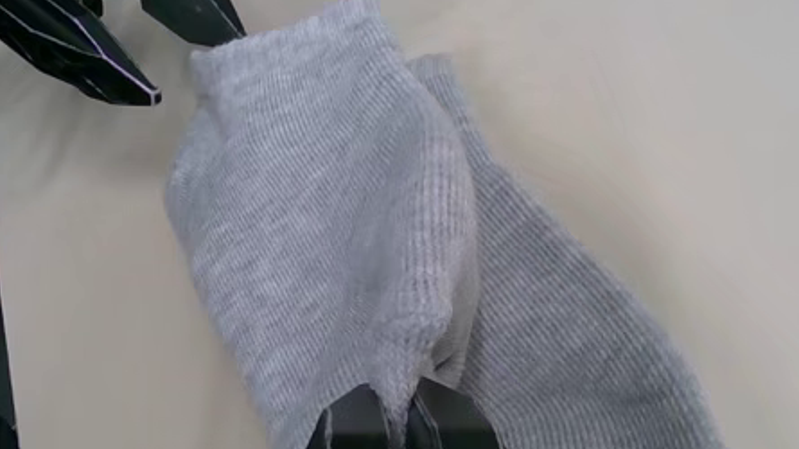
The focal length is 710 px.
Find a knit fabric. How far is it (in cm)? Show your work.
Location: (358, 234)
Endpoints: (272, 446), (554, 221)
Size in the image = √((554 − 272)² + (446 − 221)²) = 361 px
Actual size ≈ 7.2 cm
Distance from the camera = focal length × actual size / size in the image = 710 × 7.2 / 361 = 14.2 cm
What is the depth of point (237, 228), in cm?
17.2
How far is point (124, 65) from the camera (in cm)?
19.5
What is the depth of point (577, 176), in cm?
16.1
